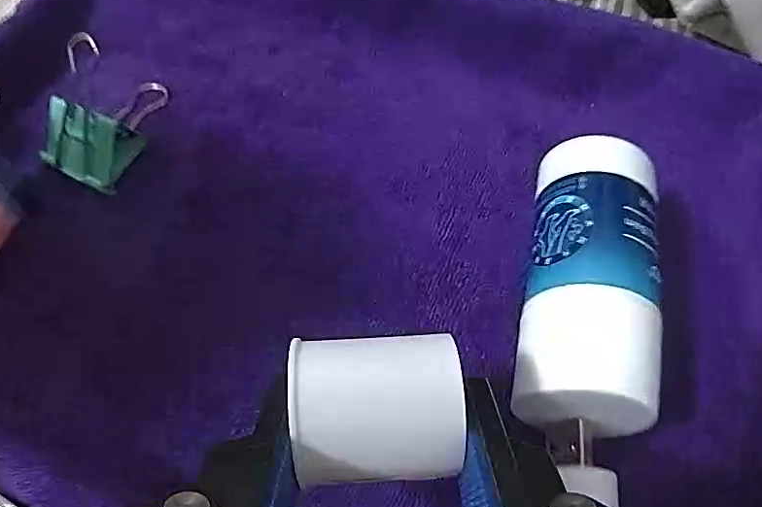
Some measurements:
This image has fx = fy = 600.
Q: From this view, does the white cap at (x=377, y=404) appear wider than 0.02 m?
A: Yes
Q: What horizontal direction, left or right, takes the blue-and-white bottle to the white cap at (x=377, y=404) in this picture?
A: left
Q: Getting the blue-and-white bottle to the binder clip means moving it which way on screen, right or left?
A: left
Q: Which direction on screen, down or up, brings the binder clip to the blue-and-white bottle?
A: down
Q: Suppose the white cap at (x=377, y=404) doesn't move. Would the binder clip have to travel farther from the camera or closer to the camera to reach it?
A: closer
